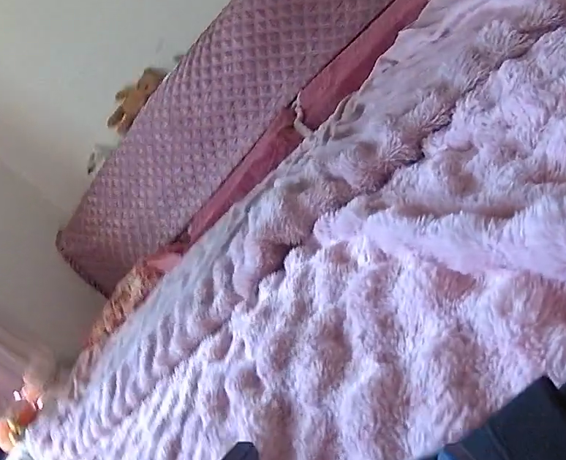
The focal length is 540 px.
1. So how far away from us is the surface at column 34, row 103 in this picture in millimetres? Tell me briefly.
Approximately 2319 millimetres.
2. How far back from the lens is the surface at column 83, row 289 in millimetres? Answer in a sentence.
I'd estimate 2338 millimetres.
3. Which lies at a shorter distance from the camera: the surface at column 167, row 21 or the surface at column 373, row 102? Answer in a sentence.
That's the surface at column 373, row 102.
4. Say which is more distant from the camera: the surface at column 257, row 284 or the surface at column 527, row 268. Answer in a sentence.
I think the surface at column 257, row 284.
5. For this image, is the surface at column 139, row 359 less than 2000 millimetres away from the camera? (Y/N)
Y.
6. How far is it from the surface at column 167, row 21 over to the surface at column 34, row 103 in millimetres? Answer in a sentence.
It's about 737 millimetres.
